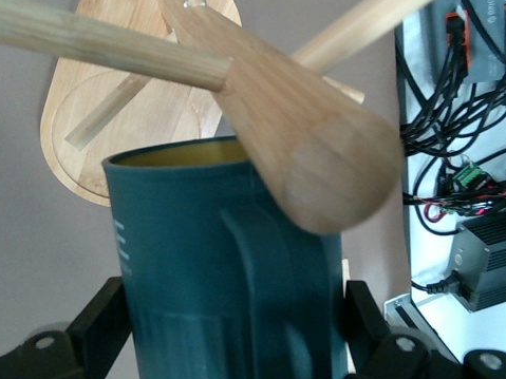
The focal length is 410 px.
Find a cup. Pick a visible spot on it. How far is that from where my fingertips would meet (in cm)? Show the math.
Where the fingertips would meet: pixel (237, 307), depth ≈ 16.4 cm
Cup: pixel (235, 290), depth ≈ 11.2 cm
Ahead = object depth − fingertip depth = 11.2 − 16.4 = -5.2 cm
Right of the fingertips ≈ 0.3 cm
Down from the fingertips ≈ -2.4 cm
Distance = √(ahead² + right² + down²) = √((-5.2)² + 0.3² + (-2.4)²) = 5.7 cm
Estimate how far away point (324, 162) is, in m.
0.088
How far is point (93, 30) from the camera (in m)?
0.091
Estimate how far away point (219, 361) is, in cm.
11.5
